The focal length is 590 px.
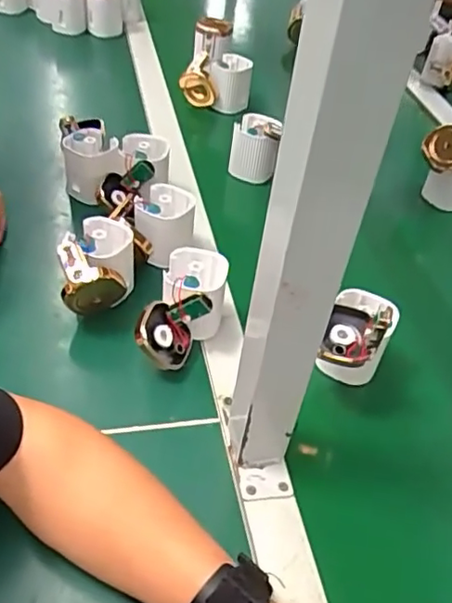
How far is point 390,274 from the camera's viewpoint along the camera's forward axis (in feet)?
2.511

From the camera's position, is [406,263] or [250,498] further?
[406,263]

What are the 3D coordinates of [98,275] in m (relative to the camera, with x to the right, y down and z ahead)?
(-0.111, -0.022, 0.512)

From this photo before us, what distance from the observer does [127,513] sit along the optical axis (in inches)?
13.67

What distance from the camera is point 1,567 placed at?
14.08 inches

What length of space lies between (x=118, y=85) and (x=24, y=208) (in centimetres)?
41.6

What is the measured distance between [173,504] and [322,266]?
176 mm

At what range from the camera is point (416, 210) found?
2.677 ft

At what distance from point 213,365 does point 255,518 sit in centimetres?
15.0

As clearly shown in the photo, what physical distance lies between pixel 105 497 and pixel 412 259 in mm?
553

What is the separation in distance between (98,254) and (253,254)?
0.415 metres

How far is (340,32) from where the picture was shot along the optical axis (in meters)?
0.300

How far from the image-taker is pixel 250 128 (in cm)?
76.1

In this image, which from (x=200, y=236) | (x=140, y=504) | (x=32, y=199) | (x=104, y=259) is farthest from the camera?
(x=32, y=199)

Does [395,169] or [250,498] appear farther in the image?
[395,169]

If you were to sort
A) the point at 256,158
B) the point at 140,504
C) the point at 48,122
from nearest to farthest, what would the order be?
the point at 140,504 < the point at 256,158 < the point at 48,122

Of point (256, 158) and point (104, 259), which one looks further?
point (256, 158)

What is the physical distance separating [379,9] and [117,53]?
921 mm

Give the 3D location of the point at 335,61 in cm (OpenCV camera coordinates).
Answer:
(5.9, -12.8, 33.5)

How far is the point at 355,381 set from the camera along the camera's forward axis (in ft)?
1.756

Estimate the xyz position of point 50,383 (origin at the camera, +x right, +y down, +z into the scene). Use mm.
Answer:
(-155, 73, 507)

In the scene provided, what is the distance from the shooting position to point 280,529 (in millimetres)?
417

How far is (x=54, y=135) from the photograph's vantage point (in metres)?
1.196
